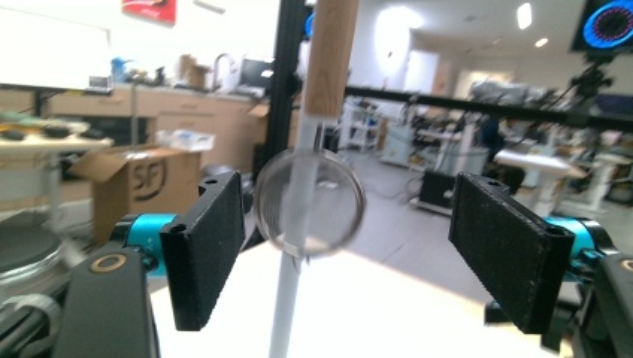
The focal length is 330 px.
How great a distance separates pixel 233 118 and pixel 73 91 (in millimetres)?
1734

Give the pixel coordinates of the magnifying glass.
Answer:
[309, 202]

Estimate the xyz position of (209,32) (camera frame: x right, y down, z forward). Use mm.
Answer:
(-1197, -1645, 3609)

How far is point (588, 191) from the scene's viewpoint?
13.627ft

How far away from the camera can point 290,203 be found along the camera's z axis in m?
0.204

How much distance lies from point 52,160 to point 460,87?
521.1 cm

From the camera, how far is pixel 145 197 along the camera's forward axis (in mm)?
1687

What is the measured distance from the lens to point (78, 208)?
2252mm

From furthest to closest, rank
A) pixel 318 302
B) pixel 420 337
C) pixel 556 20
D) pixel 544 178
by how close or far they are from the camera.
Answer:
pixel 556 20 > pixel 544 178 > pixel 318 302 > pixel 420 337

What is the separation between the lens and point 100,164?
1.554 metres

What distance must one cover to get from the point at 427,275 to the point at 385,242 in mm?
470

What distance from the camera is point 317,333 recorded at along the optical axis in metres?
0.441

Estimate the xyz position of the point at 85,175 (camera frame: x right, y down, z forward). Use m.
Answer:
(-1.112, -0.018, 1.549)

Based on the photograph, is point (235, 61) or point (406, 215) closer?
point (406, 215)

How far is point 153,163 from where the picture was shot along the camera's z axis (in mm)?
1698

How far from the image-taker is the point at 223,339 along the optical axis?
1.298ft

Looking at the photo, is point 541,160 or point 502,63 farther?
point 502,63

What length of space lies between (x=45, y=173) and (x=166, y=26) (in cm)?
224.1
